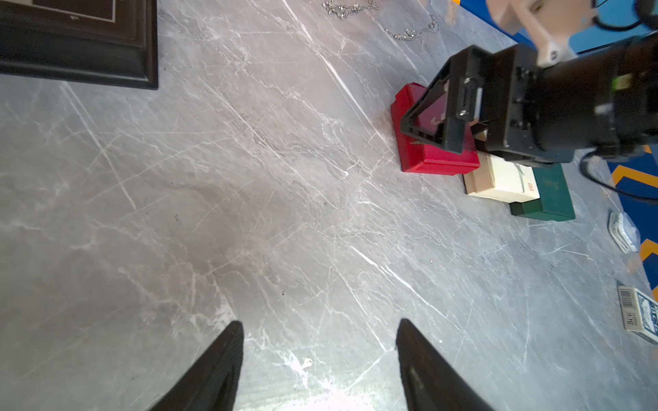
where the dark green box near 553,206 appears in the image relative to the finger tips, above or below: above
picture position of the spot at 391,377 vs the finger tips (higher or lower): lower
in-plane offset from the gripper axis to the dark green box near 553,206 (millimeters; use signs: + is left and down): -302, 52
